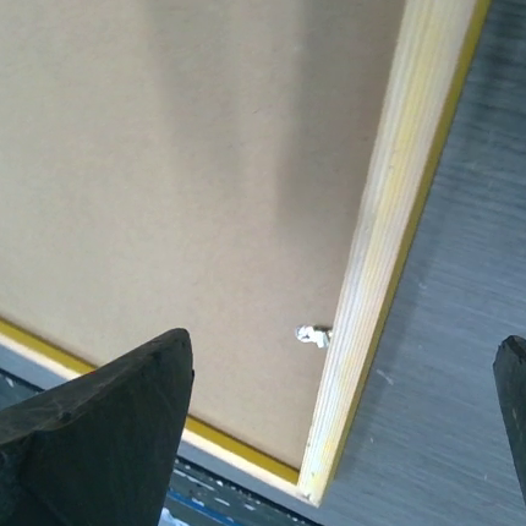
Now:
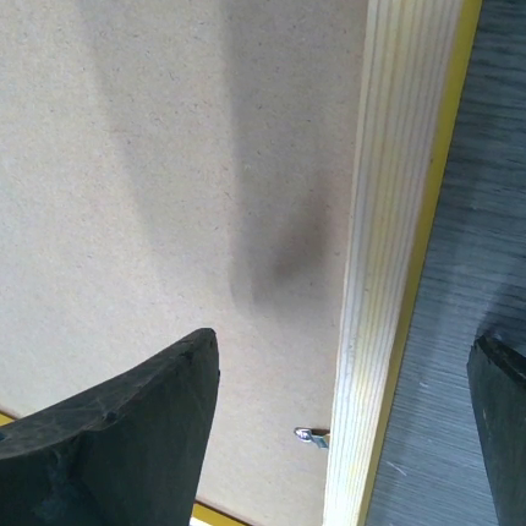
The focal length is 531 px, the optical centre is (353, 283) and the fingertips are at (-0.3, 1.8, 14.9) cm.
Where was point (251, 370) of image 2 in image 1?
[265, 263]
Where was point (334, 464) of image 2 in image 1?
[328, 375]
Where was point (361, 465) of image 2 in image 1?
[352, 378]
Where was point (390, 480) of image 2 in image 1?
[378, 390]
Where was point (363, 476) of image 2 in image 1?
[352, 389]
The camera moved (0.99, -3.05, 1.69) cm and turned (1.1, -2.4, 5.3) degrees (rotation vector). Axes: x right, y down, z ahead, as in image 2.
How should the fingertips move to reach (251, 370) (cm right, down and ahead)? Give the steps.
In image 1: (265, 263)
Lens distortion: small
Without the rotation = (265, 263) rotated by (-1.1, 2.4, -5.3) degrees = (287, 280)
Disparity in y = 280 - 370 = -90 px
Pixels from centre = 280 - 283 = -3 px
Depth = (focal length * move down - pixels from centre * move ahead) / disparity = (531 * (-3.05) - (-3) * 1.69) / (-90) = (-1619.55 - (-5.07)) / (-90) = -1614.48 / (-90) = 17.9 cm
Right of the camera = (x - centre x) * depth / focal length = (251 - 353) * 17.9 / 531 = -3.4 cm
Down from the camera = (y - centre y) * depth / focal length = (370 - 283) * 17.9 / 531 = 2.9 cm
From the fingertips = (right, down, depth) - fingertips = (-3.4, 2.9, 17.9) - (-0.3, 1.8, 14.9) = (-3.1, 1.1, 3.0) cm
Between the fingers? no
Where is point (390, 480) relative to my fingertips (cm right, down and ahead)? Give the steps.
In image 1: (378, 390)
Lens distortion: small
Without the rotation = (378, 390) rotated by (-1.1, 2.4, -5.3) degrees = (411, 397)
Disparity in y = 397 - 480 = -83 px
Pixels from centre = 397 - 283 = 114 px
Depth = (focal length * move down - pixels from centre * move ahead) / disparity = (531 * (-3.05) - 114 * 1.69) / (-83) = (-1619.55 - 192.66) / (-83) = -1812.21 / (-83) = 21.8 cm
Right of the camera = (x - centre x) * depth / focal length = (390 - 353) * 21.8 / 531 = 1.5 cm
Down from the camera = (y - centre y) * depth / focal length = (480 - 283) * 21.8 / 531 = 8.1 cm
From the fingertips = (right, down, depth) - fingertips = (1.5, 8.1, 21.8) - (-0.3, 1.8, 14.9) = (1.8, 6.3, 6.9) cm
Between the fingers? no
